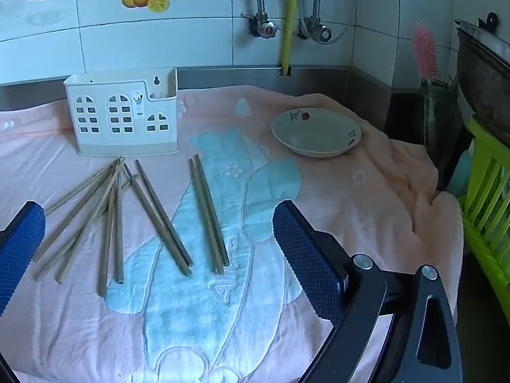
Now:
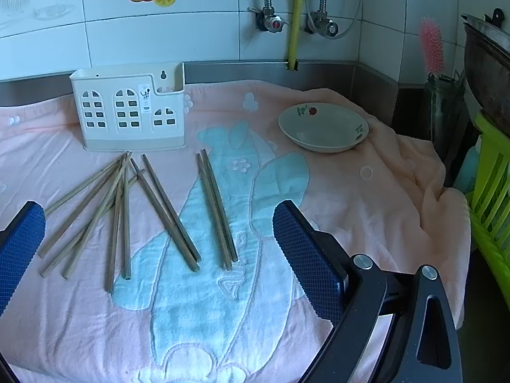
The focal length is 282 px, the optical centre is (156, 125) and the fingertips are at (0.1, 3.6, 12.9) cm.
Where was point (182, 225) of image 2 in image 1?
[174, 230]
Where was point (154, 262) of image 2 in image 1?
[146, 267]
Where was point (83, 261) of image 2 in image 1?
[76, 266]
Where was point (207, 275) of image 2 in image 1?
[199, 279]
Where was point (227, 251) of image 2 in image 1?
[219, 256]
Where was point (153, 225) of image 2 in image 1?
[146, 230]
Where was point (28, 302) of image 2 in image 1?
[22, 306]
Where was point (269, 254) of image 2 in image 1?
[261, 259]
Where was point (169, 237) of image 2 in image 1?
[161, 241]
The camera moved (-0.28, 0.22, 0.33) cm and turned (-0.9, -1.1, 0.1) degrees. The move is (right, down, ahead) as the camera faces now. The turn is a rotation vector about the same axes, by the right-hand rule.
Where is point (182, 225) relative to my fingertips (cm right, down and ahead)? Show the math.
Match in image 1: (174, 230)
Lens distortion: small
With the camera's turn undone = (174, 230) rotated by (0.9, 1.1, -0.1) degrees = (180, 225)
Parallax in x = 180 - 182 = -2 px, too small to triangulate
Estimated depth: about 33.1 cm
Right of the camera: about 3.1 cm
Down from the camera: about 12.4 cm
From the fingertips = (right, down, depth) - fingertips = (3.1, 12.4, 33.1) - (0.1, 3.6, 12.9) = (3.0, 8.8, 20.2) cm
Between the fingers? no
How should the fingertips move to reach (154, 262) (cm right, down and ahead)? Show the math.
Match in image 1: (146, 267)
Lens distortion: too large to triangulate
Estimated depth: about 28.9 cm
Right of the camera: about -0.3 cm
Down from the camera: about 15.4 cm
From the fingertips = (right, down, depth) - fingertips = (-0.3, 15.4, 28.9) - (0.1, 3.6, 12.9) = (-0.4, 11.8, 16.0) cm
Between the fingers? no
